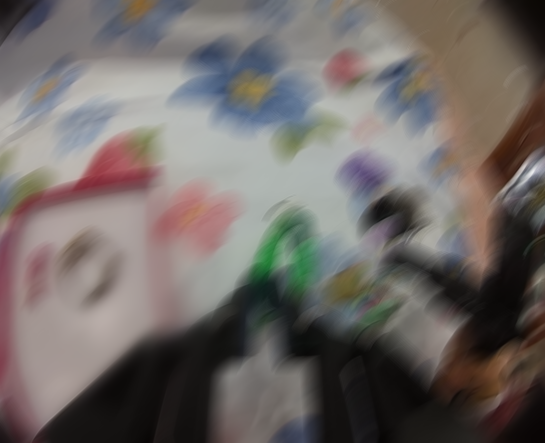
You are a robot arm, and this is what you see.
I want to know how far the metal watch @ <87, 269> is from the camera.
5.8 in.
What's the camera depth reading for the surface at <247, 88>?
13.8 in.
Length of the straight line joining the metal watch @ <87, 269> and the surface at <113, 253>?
1.4 in.
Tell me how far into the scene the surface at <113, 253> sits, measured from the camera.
6.5 in.
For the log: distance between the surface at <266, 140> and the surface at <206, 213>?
6.0 in.
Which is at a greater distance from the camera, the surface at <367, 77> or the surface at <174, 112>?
The surface at <367, 77>.
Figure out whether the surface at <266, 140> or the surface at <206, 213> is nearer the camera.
The surface at <206, 213>.
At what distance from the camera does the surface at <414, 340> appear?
7.1 in.
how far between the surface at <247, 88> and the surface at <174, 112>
6.5 in.
